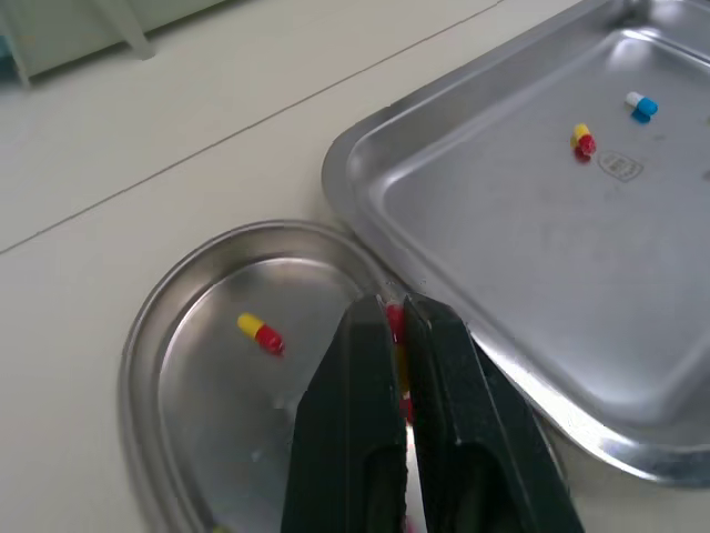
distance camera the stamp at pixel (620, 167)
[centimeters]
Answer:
Close to 24.6 cm.
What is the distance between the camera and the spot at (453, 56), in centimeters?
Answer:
I'd say 31.1 cm.
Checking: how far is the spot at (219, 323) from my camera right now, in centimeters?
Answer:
Its depth is about 19.0 cm.
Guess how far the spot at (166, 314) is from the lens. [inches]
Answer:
7.1 in, roughly.
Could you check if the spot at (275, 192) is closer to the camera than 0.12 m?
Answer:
No.
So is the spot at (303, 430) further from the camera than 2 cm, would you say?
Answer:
Yes.
